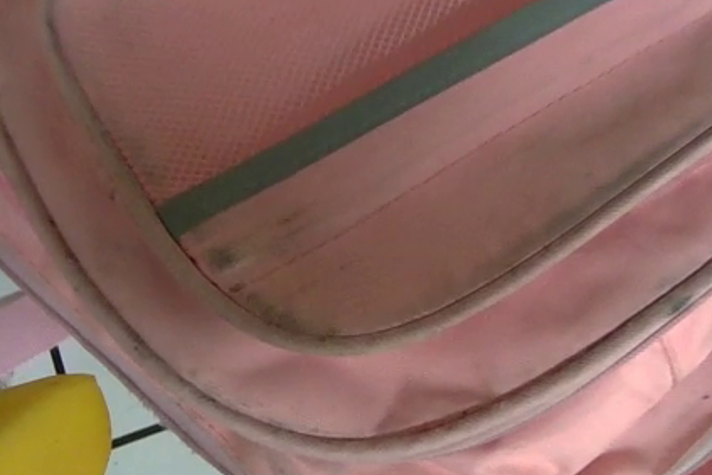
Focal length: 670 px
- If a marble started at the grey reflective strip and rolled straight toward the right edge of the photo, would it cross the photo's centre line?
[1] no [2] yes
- 1
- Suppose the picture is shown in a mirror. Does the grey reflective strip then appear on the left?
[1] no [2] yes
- 2
